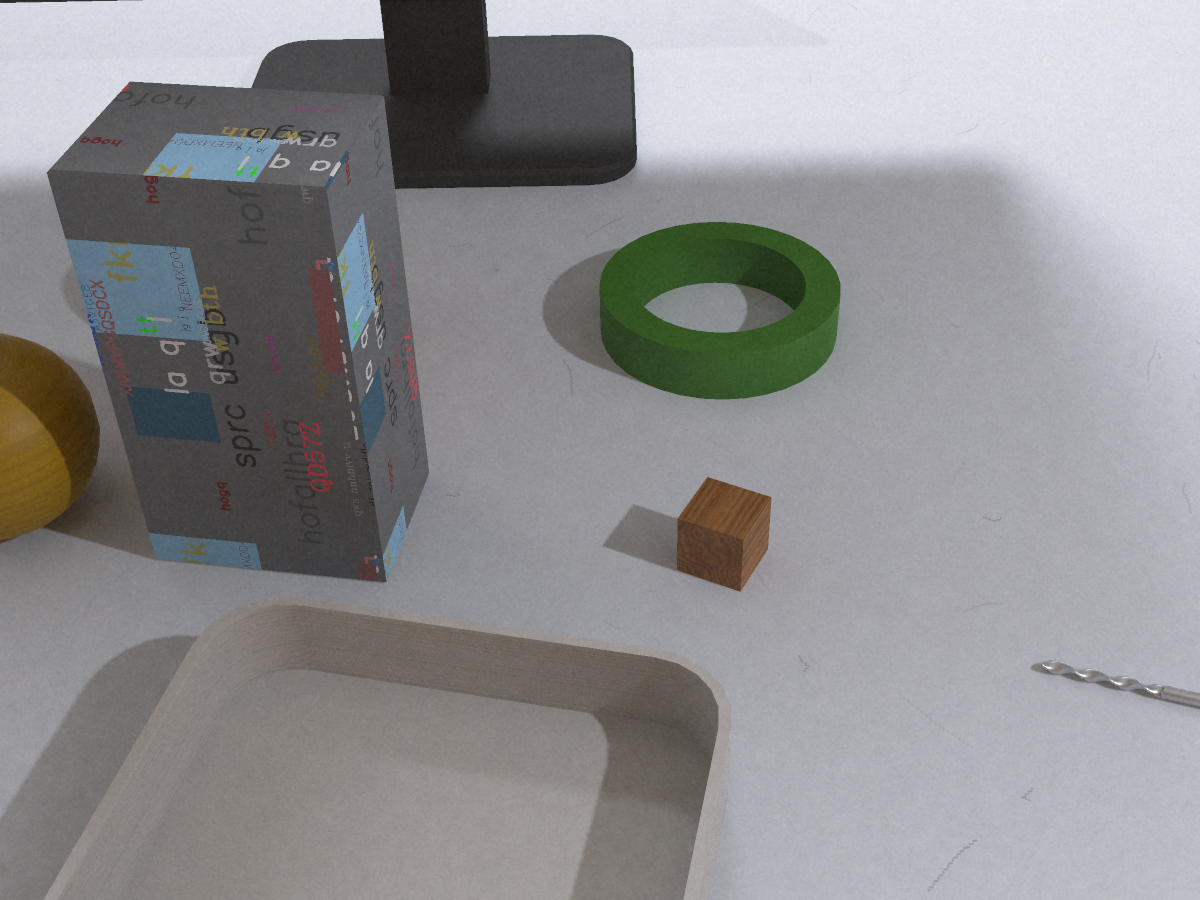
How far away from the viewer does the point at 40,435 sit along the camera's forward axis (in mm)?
542

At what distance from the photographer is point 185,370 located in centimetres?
50.6

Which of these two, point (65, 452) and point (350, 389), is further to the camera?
point (65, 452)

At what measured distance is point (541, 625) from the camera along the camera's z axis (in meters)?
0.54

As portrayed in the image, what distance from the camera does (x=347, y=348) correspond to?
488mm

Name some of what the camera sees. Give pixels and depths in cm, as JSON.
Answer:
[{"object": "box", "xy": [252, 321], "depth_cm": 48.8}, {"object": "monitor", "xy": [476, 96], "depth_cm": 84.4}]

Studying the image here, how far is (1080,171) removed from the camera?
0.78 meters

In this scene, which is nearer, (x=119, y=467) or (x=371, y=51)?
(x=119, y=467)

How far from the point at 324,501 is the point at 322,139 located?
131 mm

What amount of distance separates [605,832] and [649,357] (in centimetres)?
23.5

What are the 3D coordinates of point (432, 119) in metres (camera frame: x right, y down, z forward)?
(-0.092, -0.181, 0.823)

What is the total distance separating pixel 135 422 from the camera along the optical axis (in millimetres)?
524

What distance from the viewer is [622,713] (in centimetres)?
49.7

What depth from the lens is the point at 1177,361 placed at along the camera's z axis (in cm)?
65.2

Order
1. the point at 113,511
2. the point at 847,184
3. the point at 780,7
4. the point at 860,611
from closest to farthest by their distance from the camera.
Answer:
the point at 860,611 < the point at 113,511 < the point at 847,184 < the point at 780,7

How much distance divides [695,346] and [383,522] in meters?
0.16

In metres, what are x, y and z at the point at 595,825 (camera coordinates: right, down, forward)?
(-0.001, 0.116, 0.465)

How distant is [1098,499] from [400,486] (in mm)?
269
